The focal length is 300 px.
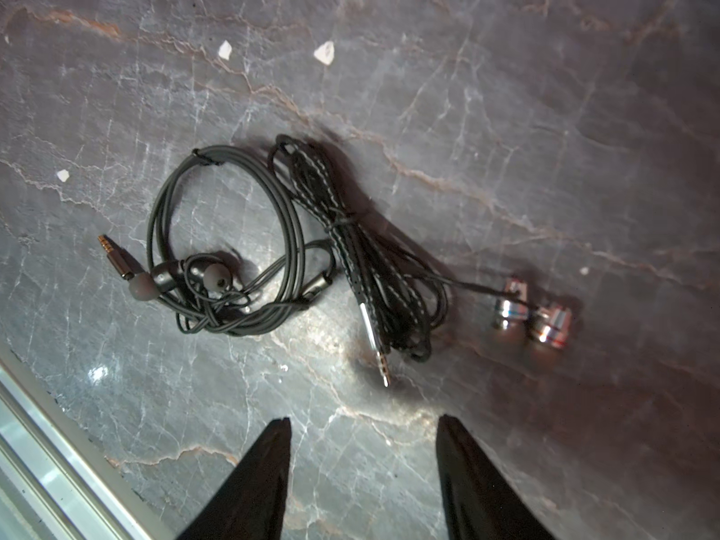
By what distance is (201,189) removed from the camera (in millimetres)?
144

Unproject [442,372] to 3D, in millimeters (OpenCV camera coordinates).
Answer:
(33, 38, 123)

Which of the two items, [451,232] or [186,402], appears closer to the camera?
[451,232]

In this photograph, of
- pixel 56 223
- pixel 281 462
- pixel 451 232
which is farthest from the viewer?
pixel 56 223

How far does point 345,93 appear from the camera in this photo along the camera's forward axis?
0.123 metres

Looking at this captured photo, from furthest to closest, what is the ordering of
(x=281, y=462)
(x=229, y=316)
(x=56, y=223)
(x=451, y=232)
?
1. (x=56, y=223)
2. (x=229, y=316)
3. (x=451, y=232)
4. (x=281, y=462)

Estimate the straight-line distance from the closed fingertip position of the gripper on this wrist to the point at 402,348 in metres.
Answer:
0.033

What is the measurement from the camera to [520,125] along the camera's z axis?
108mm

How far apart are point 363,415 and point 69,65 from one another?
8.87 inches

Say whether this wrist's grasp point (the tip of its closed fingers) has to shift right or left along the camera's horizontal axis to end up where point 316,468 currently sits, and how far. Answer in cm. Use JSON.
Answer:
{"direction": "left", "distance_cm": 2.1}

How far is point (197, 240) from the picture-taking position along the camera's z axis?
148 mm

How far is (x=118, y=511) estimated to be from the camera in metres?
0.176

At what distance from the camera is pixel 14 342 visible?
189 millimetres

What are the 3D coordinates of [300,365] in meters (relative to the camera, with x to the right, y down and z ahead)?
(-0.027, 0.040, 0.139)

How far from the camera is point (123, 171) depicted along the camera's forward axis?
0.155 metres

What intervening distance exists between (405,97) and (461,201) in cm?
4.4

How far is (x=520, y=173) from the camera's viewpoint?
4.32 inches

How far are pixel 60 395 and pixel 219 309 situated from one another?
13.5 centimetres

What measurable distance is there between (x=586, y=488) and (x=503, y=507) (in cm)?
8.0

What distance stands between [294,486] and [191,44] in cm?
19.9

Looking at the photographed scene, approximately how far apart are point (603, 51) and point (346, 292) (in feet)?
0.395

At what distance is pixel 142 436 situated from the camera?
6.63 inches

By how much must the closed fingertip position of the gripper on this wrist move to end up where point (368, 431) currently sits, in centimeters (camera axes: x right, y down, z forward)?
(0.3, 1.7, 3.8)

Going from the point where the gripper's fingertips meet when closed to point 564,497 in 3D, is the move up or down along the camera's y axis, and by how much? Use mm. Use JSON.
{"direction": "down", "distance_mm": 31}

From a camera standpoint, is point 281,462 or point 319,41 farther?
point 319,41

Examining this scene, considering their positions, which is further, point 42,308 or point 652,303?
point 42,308

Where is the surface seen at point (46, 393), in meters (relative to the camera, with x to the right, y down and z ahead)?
(-0.191, 0.070, 0.185)
